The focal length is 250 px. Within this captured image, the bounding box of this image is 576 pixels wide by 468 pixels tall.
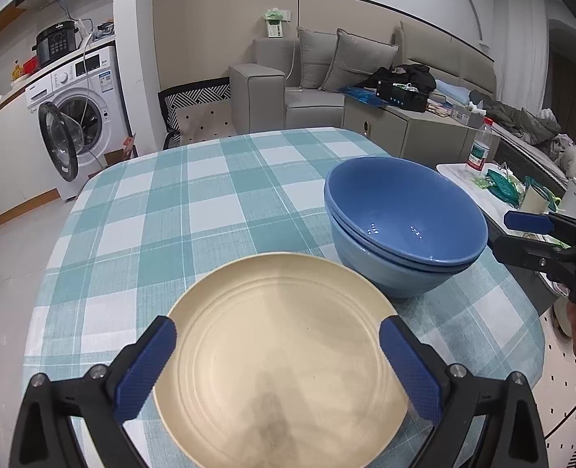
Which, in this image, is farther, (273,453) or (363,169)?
(363,169)

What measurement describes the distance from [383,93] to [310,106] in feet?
1.45

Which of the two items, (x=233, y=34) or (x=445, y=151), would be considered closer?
(x=445, y=151)

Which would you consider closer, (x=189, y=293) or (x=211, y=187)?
(x=189, y=293)

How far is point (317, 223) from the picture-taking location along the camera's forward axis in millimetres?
335

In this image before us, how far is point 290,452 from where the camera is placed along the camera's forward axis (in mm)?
128

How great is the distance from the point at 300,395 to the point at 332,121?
1288 mm

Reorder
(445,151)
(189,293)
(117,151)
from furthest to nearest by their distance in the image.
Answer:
(117,151) > (445,151) > (189,293)

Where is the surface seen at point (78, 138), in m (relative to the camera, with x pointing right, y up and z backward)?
(-1.052, 0.503, -0.862)

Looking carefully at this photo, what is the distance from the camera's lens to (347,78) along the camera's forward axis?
1319mm

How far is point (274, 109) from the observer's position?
111.2cm

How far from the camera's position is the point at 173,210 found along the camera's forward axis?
0.35 metres

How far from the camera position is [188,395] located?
153 millimetres

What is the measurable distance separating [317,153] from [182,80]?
1.57m

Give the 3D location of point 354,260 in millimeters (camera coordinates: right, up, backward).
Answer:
(56, -22, -204)

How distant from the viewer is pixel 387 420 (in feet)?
0.43

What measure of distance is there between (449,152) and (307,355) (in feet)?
3.18

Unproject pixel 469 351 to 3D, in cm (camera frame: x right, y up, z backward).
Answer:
(19.8, -12.2, -19.4)

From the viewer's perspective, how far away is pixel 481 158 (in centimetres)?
62.9

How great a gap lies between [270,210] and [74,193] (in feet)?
4.98

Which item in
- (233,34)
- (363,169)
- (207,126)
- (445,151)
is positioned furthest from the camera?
(207,126)

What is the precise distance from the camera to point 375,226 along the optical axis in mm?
287

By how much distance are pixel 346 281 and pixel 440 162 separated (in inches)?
34.29
